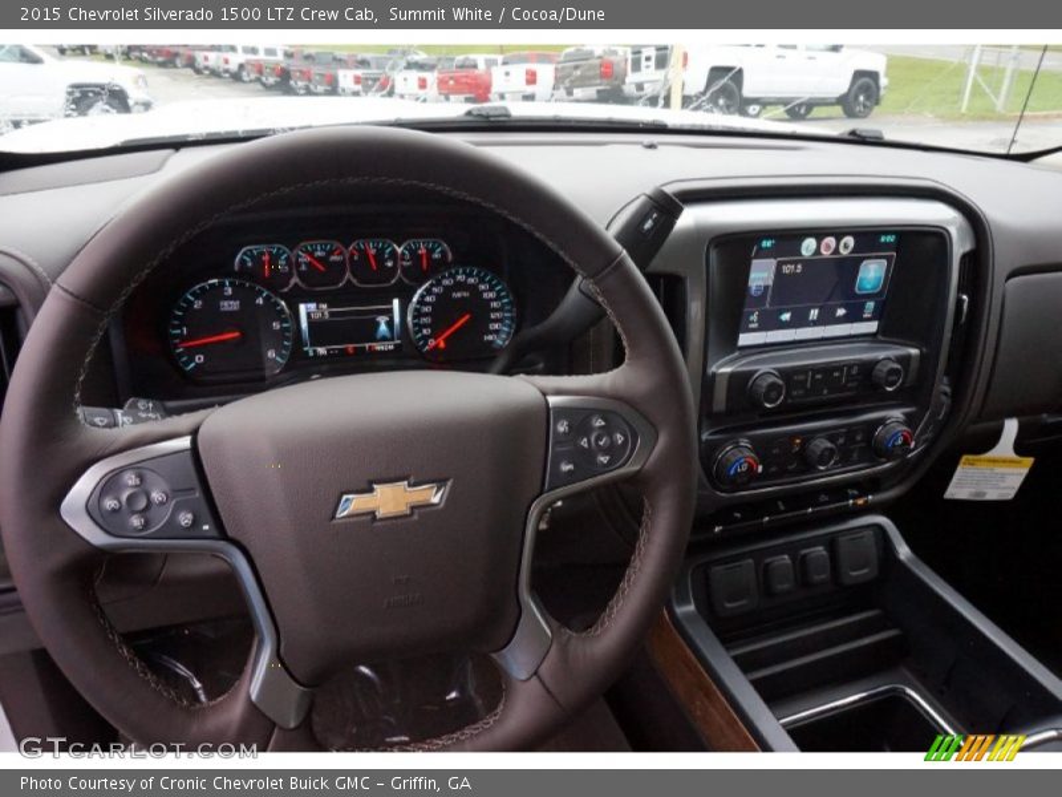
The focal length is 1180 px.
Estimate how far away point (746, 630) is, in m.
1.137
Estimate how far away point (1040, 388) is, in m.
1.172
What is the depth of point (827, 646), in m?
1.146
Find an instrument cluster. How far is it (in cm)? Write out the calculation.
Location: (336, 307)
Edges: (169, 320), (511, 294)
Size in pixels = sqrt((511 - 169)^2 + (320 - 294)^2) = 343 px
Actual size ≈ 27.6 cm
Depth = focal length * actual size / size in pixels = 1180 * 27.6 / 343 = 95.0 cm
